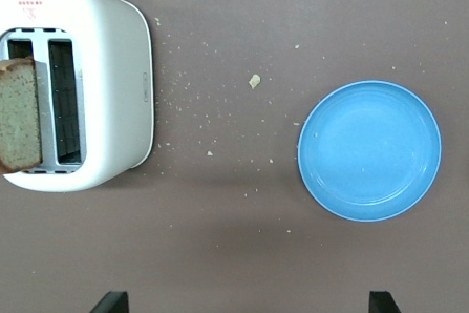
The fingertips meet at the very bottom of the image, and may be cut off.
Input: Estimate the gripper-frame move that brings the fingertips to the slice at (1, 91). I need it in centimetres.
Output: 23.8 centimetres to the left / 9.3 centimetres up / 20.8 centimetres forward
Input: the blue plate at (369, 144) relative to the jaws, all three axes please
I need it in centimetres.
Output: 14.3 centimetres to the right / 2.8 centimetres up / 41.8 centimetres forward
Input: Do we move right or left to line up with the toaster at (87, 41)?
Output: Left
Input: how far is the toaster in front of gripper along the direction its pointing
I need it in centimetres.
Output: Approx. 25.5 centimetres
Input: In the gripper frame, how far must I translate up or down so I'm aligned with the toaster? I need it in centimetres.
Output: 14.6 centimetres up
